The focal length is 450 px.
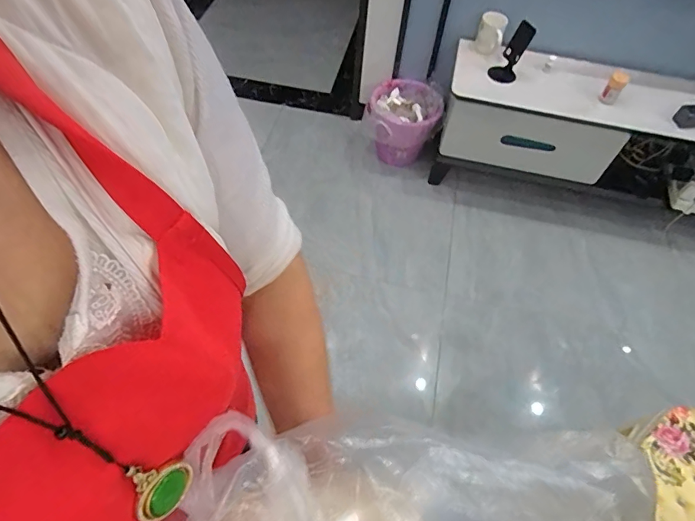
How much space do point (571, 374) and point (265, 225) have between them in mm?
1282

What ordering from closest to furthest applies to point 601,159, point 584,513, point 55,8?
point 55,8 < point 584,513 < point 601,159

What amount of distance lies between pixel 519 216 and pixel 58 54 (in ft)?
5.505

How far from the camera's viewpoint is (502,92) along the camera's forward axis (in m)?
1.455

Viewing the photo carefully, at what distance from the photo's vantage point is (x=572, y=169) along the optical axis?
149.2 cm

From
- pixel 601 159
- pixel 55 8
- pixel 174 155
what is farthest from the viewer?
pixel 601 159

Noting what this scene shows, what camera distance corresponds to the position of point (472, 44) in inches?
59.08

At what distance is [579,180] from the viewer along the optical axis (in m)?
1.512

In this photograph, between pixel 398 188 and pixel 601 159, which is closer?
pixel 601 159

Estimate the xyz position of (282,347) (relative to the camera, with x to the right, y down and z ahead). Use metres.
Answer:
(-0.057, 0.076, 0.397)

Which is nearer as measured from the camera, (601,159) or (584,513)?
(584,513)

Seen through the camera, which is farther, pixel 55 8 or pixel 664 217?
pixel 664 217

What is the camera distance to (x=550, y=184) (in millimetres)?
1575

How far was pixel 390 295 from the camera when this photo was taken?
1.450 m

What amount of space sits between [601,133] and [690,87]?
0.386m

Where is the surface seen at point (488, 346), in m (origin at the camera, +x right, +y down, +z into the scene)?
(0.430, 0.262, 1.378)

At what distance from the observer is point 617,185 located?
1.635m

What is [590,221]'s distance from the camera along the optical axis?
165.7 centimetres

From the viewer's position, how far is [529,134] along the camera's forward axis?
1470mm

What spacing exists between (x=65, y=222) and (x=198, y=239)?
0.064 metres

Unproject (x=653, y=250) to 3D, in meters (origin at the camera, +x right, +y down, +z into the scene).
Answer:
(1.107, -0.037, 1.639)

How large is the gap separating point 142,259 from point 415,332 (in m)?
1.220

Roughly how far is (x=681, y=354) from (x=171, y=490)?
5.085ft
